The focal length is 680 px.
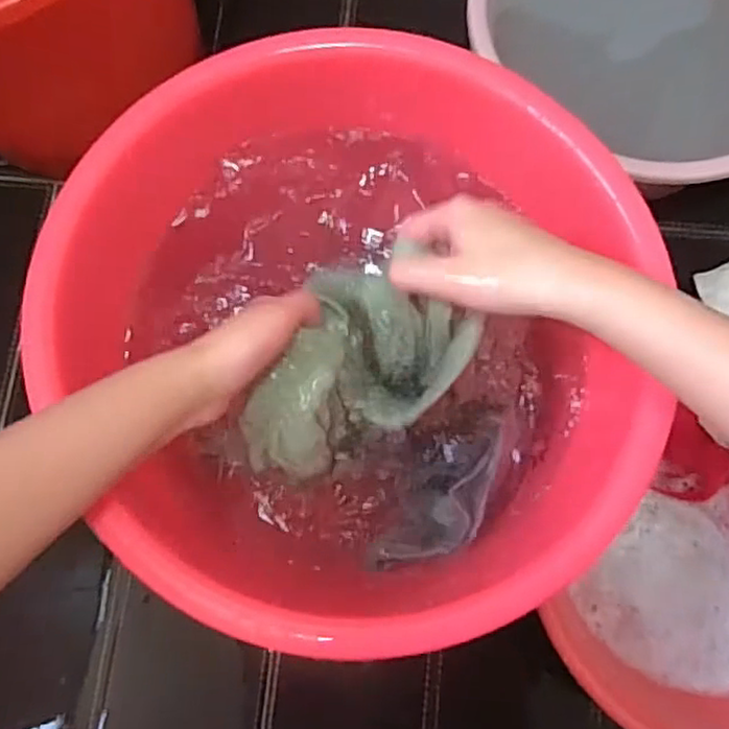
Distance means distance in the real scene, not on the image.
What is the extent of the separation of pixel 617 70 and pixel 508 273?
47.4cm

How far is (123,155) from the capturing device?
0.411 meters

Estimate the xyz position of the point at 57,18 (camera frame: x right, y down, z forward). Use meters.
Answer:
(-0.297, -0.335, 0.659)

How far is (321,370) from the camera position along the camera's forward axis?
42.0cm

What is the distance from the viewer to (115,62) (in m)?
0.733

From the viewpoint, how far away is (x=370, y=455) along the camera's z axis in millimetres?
461

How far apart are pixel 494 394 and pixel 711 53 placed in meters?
0.469

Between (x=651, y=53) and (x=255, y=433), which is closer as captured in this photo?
(x=255, y=433)

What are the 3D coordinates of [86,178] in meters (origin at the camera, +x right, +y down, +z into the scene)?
(-0.166, -0.111, 0.406)

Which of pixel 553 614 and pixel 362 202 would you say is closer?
pixel 362 202

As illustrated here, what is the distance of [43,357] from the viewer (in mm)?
383

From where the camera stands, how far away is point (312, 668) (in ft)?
2.520

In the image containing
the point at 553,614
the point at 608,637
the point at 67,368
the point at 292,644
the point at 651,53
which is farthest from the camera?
the point at 651,53

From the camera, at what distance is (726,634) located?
1.969ft

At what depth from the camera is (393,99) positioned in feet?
1.515

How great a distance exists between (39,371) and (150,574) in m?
0.131

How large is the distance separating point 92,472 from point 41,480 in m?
0.025

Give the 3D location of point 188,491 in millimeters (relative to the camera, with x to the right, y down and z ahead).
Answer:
(-115, 83, 444)

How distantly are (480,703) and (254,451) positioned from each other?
0.487m

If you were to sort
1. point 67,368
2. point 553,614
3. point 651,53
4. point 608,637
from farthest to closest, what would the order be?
point 651,53 → point 608,637 → point 553,614 → point 67,368

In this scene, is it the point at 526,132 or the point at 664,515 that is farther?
the point at 664,515

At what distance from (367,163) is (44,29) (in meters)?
0.402

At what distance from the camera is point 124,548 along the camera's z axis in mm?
355
